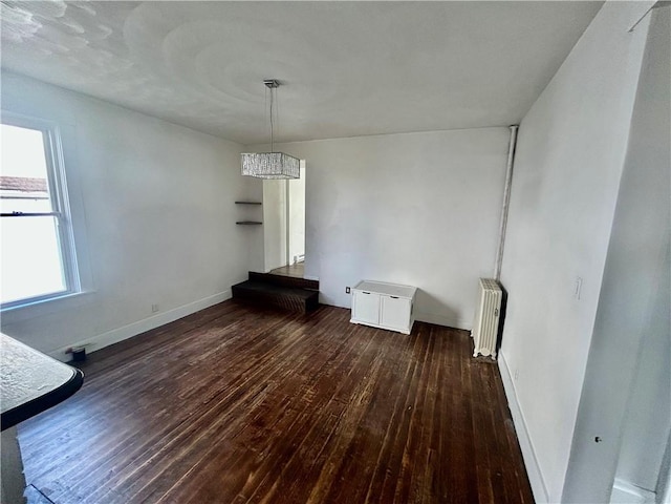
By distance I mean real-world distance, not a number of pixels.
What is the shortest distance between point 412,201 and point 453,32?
7.98 feet

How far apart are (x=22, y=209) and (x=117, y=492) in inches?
98.9

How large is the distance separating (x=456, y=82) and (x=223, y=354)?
3.39 m

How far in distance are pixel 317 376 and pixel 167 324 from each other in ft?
7.72

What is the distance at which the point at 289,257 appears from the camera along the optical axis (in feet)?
19.5

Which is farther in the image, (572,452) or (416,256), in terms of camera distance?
(416,256)

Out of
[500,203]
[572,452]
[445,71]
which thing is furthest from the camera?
[500,203]

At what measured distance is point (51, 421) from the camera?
205cm

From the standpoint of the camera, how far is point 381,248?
419 centimetres

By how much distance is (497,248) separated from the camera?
140 inches

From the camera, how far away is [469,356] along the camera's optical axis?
3152 mm

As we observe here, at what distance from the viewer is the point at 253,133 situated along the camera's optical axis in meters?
4.07

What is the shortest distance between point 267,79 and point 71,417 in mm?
2989

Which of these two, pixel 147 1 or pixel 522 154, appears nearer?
pixel 147 1

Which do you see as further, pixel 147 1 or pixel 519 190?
pixel 519 190

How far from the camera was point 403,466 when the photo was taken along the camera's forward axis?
69.5 inches

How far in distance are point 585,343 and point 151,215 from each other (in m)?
4.20

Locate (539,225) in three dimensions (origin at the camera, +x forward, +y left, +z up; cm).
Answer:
(213, -155, 20)

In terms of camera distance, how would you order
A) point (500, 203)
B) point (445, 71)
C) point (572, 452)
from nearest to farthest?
point (572, 452) → point (445, 71) → point (500, 203)

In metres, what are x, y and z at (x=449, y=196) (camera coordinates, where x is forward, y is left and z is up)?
(3.73, -1.52, 0.73)

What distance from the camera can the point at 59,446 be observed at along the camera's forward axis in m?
1.84

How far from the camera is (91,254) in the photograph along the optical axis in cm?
297

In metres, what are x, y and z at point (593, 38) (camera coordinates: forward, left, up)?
(1.42, -1.31, 1.08)
